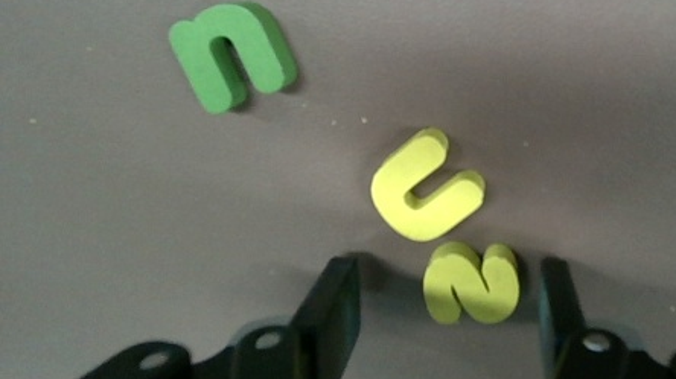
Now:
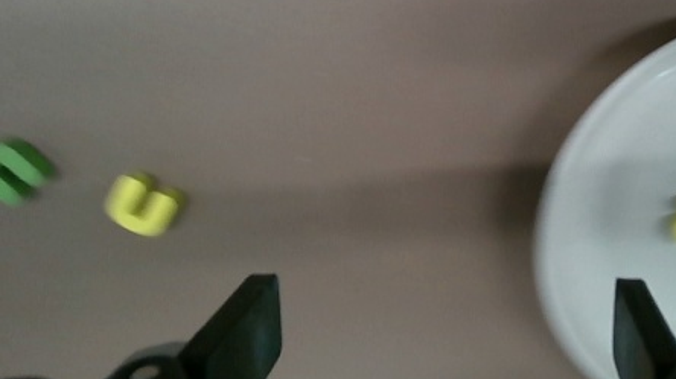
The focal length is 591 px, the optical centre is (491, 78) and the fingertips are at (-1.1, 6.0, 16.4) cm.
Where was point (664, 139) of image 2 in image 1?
out of view
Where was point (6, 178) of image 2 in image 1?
[225, 65]
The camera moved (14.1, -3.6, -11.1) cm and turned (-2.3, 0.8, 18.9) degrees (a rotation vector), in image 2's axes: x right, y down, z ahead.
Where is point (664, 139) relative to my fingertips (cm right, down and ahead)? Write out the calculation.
In image 1: out of view, so can't triangulate
Estimated depth ≈ 25.7 cm
Right of the camera = (x - centre x) × depth / focal length = (664 - 491) × 25.7 / 591 = 7.5 cm
Down from the camera = (y - centre y) × depth / focal length = (139 - 78) × 25.7 / 591 = 2.7 cm
Offset = (right, down, depth) - fingertips = (7.5, 2.7, 25.7) - (-1.1, 6.0, 16.4) = (8.6, -3.3, 9.3) cm
Between the fingers? no
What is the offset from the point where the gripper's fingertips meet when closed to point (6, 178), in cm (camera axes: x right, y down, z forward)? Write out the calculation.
In image 1: (225, 65)
Lens distortion: small
With the camera's turn undone = (225, 65) rotated by (2.3, -0.8, -18.9) degrees = (222, 130)
Shift in x = 222 - 6 = 216 px
Pixels from centre = 222 - 491 = -269 px
Depth = (focal length × move right - pixels from centre × move ahead) / shift = (591 × 14.1 - (-269) × (-11.1)) / 216 = (8333.1 - 2985.9) / 216 = 5347.2 / 216 = 24.8 cm
Right of the camera ≈ -20.6 cm
Down from the camera ≈ 4.2 cm
Offset = (right, down, depth) - fingertips = (-20.6, 4.2, 24.8) - (-1.1, 6.0, 16.4) = (-19.5, -1.8, 8.4) cm
Between the fingers? no
